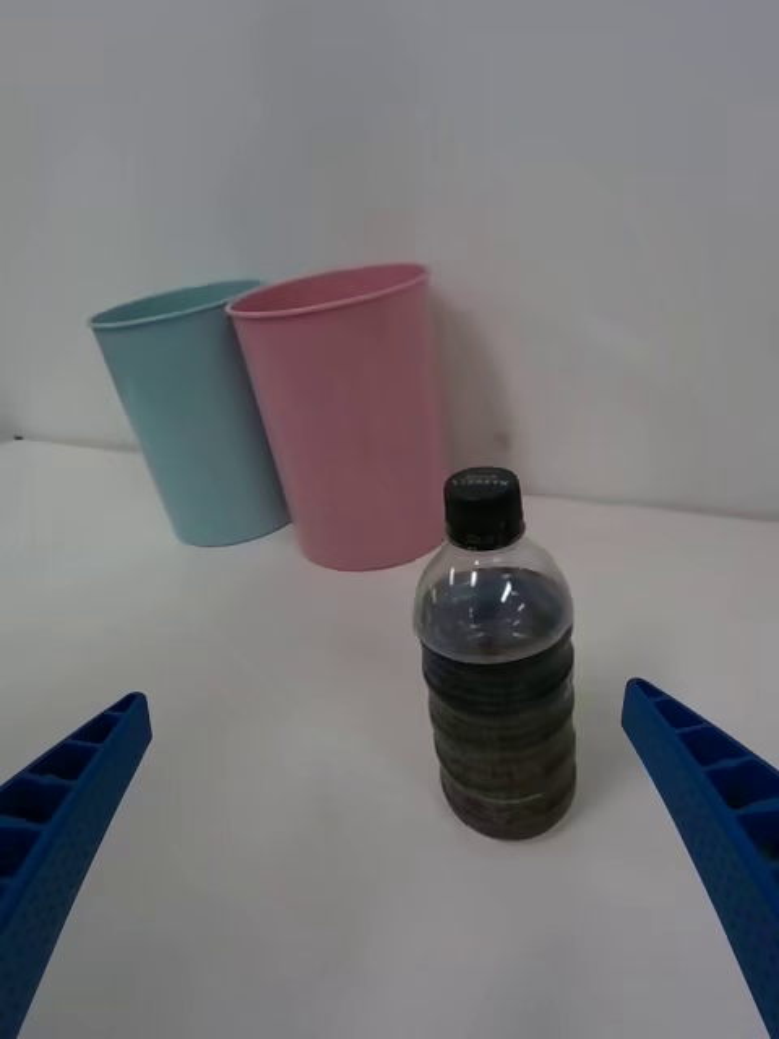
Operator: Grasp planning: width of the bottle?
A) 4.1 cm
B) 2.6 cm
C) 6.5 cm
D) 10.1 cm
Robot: C) 6.5 cm
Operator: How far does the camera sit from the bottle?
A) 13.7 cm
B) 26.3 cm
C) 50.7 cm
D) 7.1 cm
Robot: B) 26.3 cm
